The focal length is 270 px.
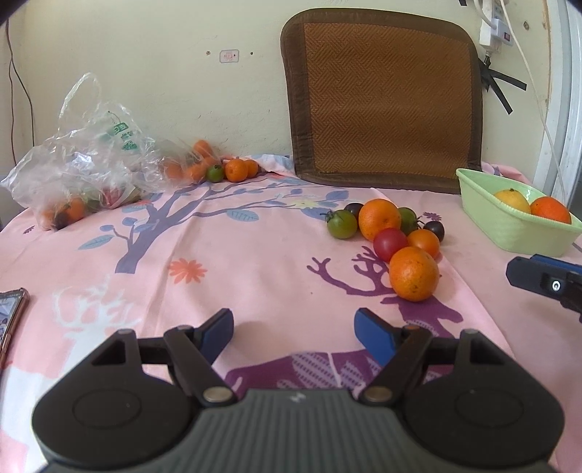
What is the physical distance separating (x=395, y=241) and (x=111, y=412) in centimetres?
21.1

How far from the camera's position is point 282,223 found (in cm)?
27.5

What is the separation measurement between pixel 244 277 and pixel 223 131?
34.7 centimetres

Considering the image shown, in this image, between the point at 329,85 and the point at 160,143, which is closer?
the point at 160,143

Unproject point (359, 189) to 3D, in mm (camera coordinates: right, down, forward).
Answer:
(92, -90, 385)

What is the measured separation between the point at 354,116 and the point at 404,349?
17.06 inches

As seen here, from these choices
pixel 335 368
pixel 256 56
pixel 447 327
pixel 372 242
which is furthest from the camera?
pixel 256 56

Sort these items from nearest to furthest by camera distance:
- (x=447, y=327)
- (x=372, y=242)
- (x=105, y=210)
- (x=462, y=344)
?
(x=462, y=344), (x=447, y=327), (x=372, y=242), (x=105, y=210)

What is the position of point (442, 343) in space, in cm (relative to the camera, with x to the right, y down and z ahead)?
(5.4, 3.4, 8.7)

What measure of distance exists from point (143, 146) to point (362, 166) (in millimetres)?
360

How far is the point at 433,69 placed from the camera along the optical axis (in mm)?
361

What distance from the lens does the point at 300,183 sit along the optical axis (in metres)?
0.402

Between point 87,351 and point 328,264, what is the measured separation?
0.632 ft

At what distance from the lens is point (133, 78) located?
1.176 ft

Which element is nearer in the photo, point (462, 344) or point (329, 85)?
point (462, 344)

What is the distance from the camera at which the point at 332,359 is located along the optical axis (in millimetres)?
142

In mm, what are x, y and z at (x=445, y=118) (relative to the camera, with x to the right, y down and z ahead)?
(275, -247, 407)

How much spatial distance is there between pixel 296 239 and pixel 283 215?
5.1cm

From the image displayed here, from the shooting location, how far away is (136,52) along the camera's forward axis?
331 mm

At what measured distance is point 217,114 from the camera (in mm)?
422

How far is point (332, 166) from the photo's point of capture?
0.456m

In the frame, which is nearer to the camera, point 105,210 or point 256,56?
point 105,210

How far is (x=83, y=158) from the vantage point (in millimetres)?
298
